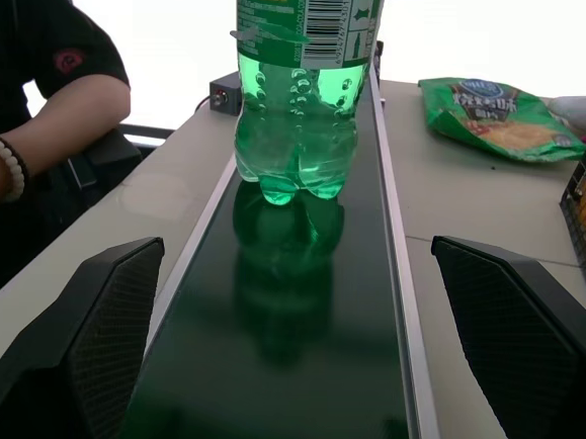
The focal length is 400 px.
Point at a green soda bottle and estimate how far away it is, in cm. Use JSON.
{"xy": [308, 19], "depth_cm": 16.3}
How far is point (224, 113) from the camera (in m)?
0.49
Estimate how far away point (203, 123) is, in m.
0.47
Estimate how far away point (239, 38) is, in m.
0.19
